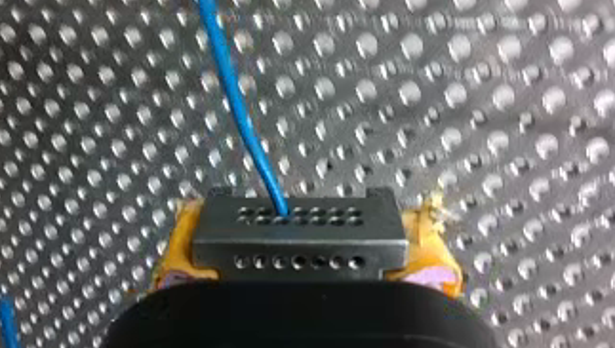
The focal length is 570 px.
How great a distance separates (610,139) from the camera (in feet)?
0.80

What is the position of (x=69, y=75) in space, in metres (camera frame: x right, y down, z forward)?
(-0.131, -0.054, 0.314)

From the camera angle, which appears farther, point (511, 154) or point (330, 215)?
point (511, 154)

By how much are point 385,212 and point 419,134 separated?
0.15 meters

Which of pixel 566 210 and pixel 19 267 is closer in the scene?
pixel 566 210

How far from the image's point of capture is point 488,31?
0.24 metres

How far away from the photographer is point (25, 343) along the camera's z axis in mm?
410

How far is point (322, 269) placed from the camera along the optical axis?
0.12 m

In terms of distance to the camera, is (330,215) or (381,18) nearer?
(330,215)

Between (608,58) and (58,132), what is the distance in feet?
0.93

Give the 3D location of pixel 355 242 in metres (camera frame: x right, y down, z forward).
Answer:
(0.009, 0.014, 0.113)

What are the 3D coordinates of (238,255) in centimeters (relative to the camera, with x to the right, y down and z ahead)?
(-1.4, 1.7, 11.6)

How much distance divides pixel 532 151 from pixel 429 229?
0.15 m

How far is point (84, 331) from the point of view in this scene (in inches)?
15.22

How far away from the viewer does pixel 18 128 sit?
1.108 feet

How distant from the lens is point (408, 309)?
7.9 centimetres

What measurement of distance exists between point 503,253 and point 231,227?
0.20 m

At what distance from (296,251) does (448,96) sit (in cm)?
16.5

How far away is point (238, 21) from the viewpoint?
0.898 ft

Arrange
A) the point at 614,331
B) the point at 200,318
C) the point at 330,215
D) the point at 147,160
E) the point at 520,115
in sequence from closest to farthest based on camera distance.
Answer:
the point at 200,318
the point at 330,215
the point at 520,115
the point at 614,331
the point at 147,160

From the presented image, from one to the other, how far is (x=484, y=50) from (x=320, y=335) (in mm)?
201

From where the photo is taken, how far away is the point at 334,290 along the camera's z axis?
83 mm

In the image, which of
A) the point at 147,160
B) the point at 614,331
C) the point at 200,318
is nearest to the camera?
the point at 200,318
